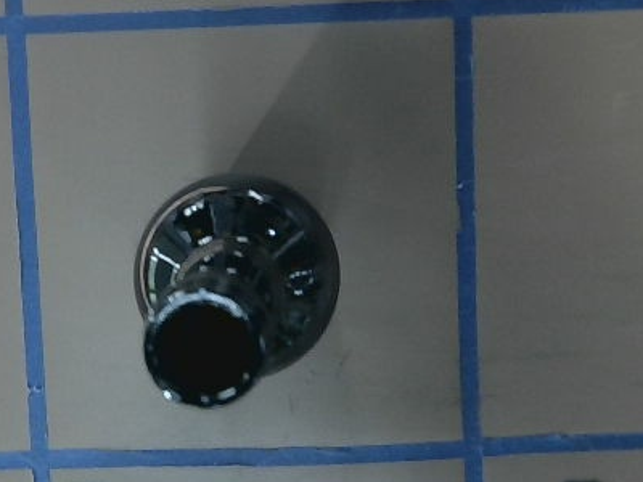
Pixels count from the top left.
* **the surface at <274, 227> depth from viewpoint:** 9.9 inches
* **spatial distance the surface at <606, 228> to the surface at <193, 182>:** 8.9 inches
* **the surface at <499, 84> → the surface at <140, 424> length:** 10.7 inches
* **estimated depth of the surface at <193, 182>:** 15.8 inches
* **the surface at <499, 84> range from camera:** 16.0 inches
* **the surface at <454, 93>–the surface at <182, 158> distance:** 5.9 inches
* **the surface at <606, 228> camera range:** 16.4 inches
